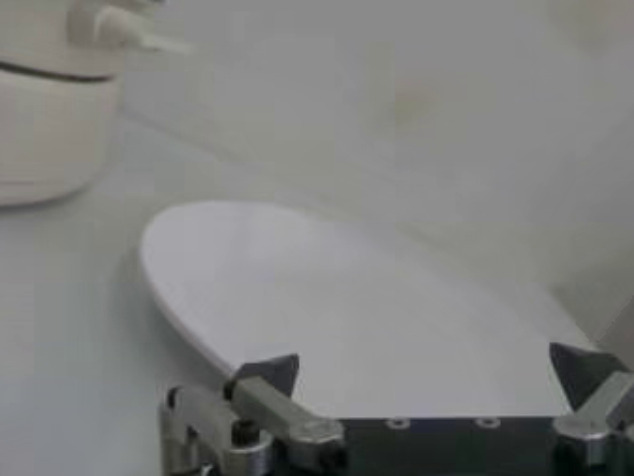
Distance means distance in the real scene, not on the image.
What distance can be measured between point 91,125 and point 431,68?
415mm

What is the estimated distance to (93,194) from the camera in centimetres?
48.6

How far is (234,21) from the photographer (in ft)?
2.33

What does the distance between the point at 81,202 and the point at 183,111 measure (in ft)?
0.99

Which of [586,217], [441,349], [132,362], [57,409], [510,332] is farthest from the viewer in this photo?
[586,217]

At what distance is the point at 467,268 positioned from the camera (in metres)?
0.73

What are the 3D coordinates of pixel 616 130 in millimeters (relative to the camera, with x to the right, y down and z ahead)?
(366, -131, 713)

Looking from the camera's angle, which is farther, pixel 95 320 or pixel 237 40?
pixel 237 40

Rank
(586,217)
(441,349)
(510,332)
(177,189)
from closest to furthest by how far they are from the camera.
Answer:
(441,349) < (510,332) < (177,189) < (586,217)

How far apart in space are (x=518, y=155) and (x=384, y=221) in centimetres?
18.2

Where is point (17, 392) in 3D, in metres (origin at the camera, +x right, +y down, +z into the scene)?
(-0.117, 0.061, 0.265)

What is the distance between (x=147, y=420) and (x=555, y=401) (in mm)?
279

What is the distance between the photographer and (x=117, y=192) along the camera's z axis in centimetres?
51.1

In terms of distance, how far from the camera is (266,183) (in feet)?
2.36

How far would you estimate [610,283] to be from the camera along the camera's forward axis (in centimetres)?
76.7

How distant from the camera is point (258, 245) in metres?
0.48

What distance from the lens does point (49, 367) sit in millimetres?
286

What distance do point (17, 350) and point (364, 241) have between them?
1.030 feet

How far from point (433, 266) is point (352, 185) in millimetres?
147

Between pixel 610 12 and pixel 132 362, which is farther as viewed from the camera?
pixel 610 12

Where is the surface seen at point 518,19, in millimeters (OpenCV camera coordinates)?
(233, -252, 684)

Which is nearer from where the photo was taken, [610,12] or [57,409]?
[57,409]

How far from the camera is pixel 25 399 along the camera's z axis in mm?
263
